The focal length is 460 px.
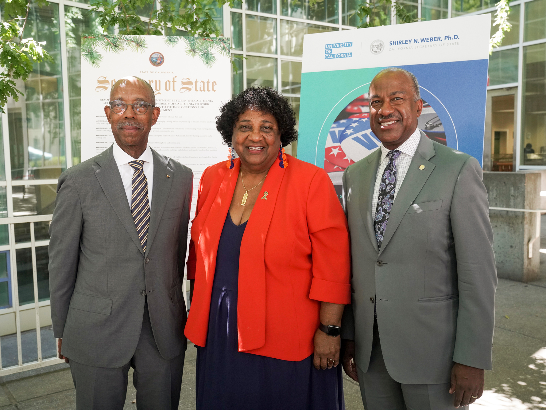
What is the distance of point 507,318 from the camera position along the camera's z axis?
5132mm

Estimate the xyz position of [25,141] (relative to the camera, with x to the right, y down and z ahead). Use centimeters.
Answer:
(-278, -71, 513)

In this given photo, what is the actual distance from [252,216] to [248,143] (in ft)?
1.19

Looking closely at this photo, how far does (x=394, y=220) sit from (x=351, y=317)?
22.3 inches

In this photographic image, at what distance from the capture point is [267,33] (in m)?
7.64

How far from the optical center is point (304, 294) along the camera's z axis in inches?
83.2

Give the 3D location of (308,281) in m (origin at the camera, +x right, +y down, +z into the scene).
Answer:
(0.17, 0.35, 2.13)

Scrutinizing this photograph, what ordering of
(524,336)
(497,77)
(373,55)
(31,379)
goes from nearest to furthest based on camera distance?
(373,55), (31,379), (524,336), (497,77)

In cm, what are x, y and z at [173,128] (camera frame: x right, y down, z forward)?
(-80, -61, 366)

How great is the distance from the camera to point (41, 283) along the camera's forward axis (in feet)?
17.4

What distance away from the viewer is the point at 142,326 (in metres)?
2.20

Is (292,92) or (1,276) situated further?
(292,92)

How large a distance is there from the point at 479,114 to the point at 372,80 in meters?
1.06

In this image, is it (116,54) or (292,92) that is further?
(292,92)

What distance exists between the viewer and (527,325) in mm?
4924

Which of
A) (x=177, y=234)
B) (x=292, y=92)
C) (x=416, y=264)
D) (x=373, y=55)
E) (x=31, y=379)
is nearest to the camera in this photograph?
(x=416, y=264)

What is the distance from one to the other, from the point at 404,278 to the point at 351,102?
1.75 m

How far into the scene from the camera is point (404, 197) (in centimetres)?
196

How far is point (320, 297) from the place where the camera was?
2063 mm

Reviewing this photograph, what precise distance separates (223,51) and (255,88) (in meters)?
1.58

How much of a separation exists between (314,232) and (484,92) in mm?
1578

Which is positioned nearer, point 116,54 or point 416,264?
point 416,264

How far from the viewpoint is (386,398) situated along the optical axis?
2.11 meters
